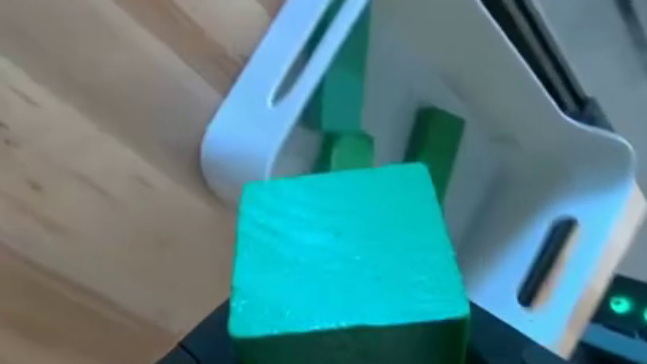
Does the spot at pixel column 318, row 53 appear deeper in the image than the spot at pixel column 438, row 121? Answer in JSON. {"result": false}
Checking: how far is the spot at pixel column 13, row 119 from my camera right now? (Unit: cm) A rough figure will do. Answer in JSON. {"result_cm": 19}
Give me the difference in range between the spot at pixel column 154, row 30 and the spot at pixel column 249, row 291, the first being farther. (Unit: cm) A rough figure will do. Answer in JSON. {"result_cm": 14}
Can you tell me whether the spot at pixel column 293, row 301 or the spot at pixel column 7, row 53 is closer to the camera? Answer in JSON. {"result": "spot at pixel column 293, row 301"}
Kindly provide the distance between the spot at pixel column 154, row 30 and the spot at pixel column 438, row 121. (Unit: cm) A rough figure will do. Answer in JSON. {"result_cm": 16}
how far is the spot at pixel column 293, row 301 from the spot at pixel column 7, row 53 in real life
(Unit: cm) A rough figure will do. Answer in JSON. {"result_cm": 17}
